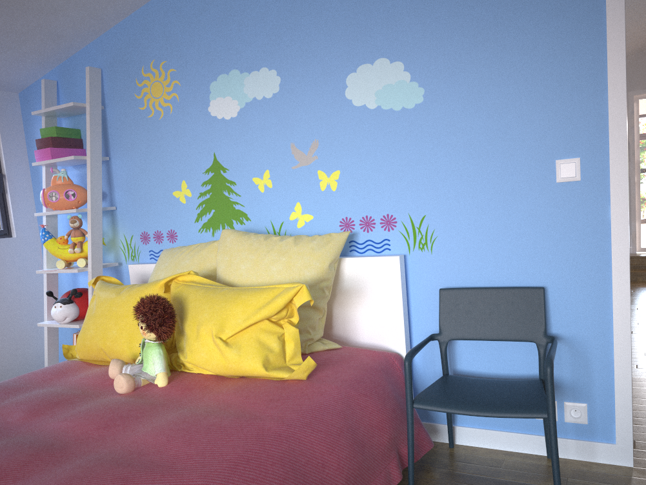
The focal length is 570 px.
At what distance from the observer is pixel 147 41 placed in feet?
9.62

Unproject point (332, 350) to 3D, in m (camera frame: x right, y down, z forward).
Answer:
(0.04, 0.43, 2.25)

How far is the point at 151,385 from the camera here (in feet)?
6.45

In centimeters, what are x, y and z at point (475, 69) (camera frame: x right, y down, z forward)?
(57, -65, 218)

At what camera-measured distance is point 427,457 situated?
2249mm

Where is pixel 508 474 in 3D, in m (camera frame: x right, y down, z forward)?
(0.68, 0.85, 2.06)

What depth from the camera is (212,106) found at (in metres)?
2.78

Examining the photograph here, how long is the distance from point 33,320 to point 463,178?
269 cm

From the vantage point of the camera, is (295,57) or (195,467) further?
(295,57)

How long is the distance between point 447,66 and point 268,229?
1065mm

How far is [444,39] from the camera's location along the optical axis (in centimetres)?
222

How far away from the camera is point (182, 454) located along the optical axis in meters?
1.41

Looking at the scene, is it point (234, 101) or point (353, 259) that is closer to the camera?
point (353, 259)

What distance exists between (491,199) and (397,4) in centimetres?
85

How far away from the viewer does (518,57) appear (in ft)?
6.90

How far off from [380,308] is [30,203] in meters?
2.35

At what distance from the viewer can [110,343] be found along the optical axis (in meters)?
2.26

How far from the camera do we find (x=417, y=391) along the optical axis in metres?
2.42

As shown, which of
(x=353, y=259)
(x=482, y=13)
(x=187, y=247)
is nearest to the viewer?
(x=482, y=13)

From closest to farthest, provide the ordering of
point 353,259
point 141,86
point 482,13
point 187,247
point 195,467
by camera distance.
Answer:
point 195,467
point 482,13
point 353,259
point 187,247
point 141,86

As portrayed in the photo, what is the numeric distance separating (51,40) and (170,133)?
2.56 ft

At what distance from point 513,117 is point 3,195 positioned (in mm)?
2863
